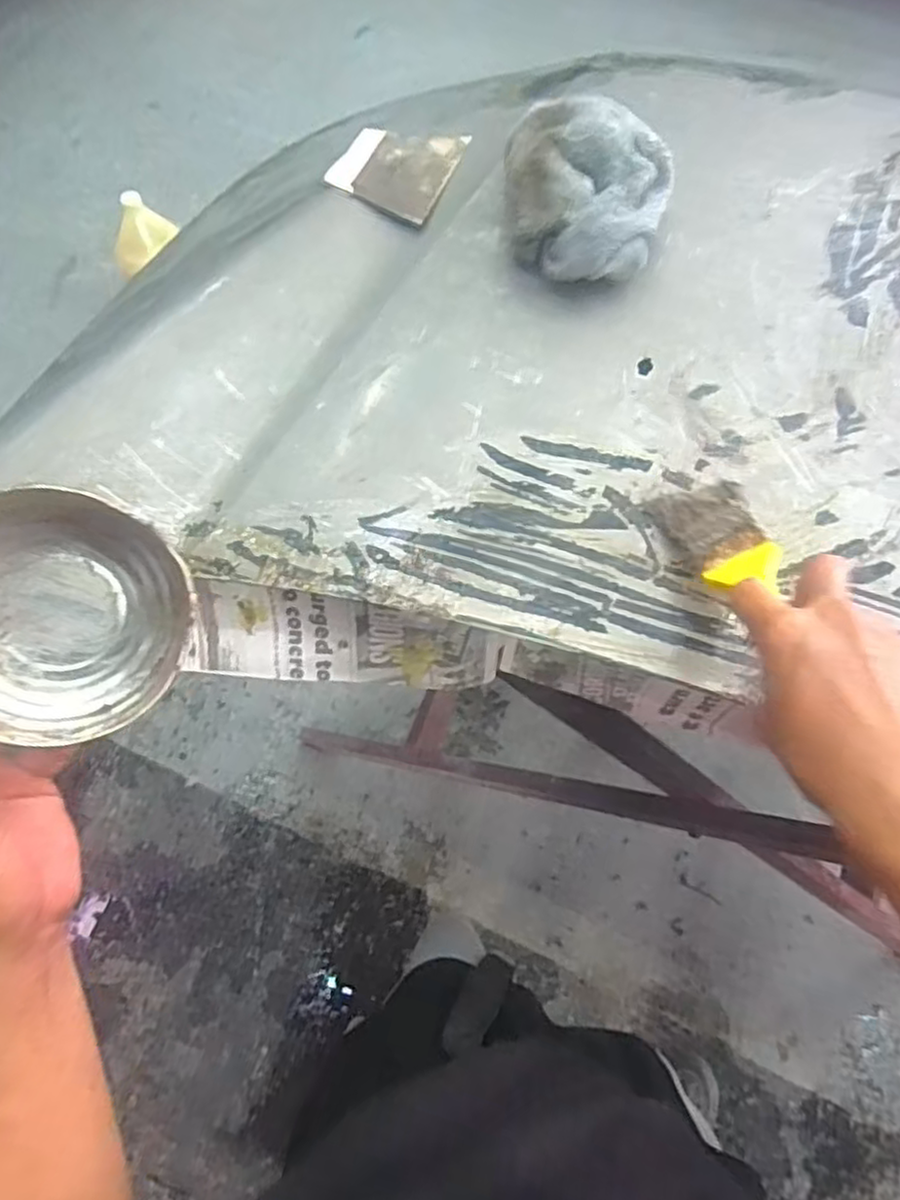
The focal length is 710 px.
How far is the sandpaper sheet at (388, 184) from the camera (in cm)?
65.4
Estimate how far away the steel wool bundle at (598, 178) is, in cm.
56.5
